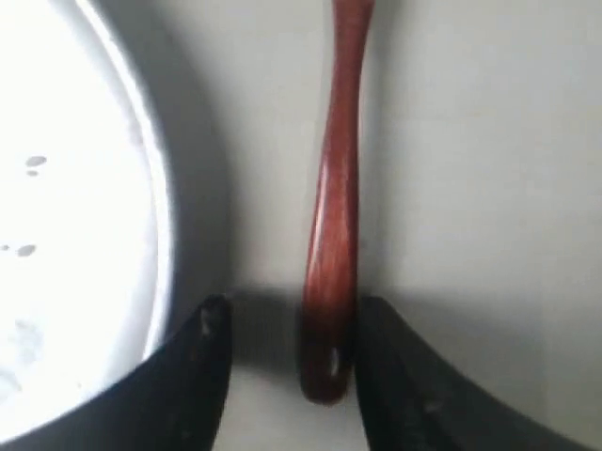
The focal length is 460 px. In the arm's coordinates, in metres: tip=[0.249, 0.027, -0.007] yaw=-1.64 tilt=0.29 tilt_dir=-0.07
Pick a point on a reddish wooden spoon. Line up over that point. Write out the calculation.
Reddish wooden spoon: at (331, 281)
Where the gripper would land: (297, 327)
Error right in the picture ≈ 0.008 m
Error up in the picture ≈ 0.013 m
Picture right, in the arm's axes = (cos(yaw), sin(yaw)) = (cos(-1.64), sin(-1.64)) = (-0.069, -0.998)
Picture up, in the arm's axes = (-sin(yaw), cos(yaw)) = (0.998, -0.069)
Move = error right × picture right + error up × picture up = 0.008 × (-0.069, -0.998) + 0.013 × (0.998, -0.069) = (0.012, -0.009) m
New position = tip + move = (0.249, 0.027) + (0.012, -0.009) = (0.261, 0.018) m
Distance to move = √(0.012² + (-0.009)²) = 0.015 m
Lined up to begin with (within 0.02 m)? 0.015 < 0.02, so yes
